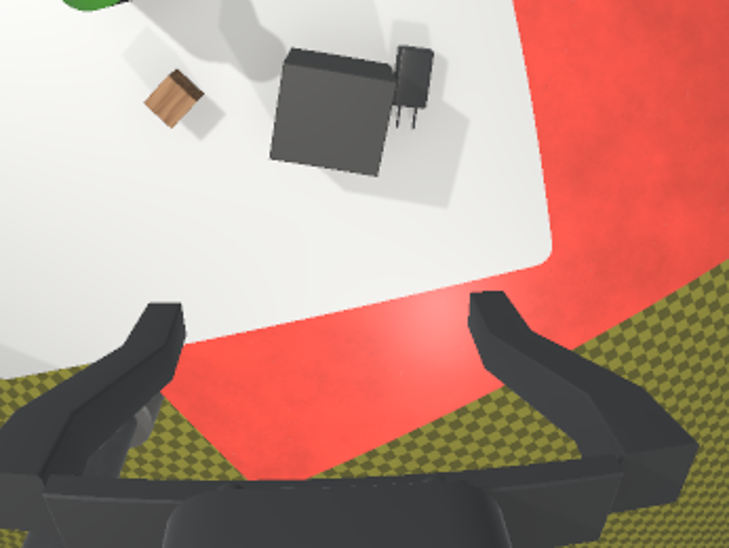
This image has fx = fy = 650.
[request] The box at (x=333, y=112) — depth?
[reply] 42.5 centimeters
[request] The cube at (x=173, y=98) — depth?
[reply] 45.6 centimeters
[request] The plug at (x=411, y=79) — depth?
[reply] 46.9 centimeters
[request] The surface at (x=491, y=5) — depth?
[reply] 45.9 centimeters
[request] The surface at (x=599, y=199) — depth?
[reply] 53.9 centimeters
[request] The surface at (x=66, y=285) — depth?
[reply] 56.4 centimeters
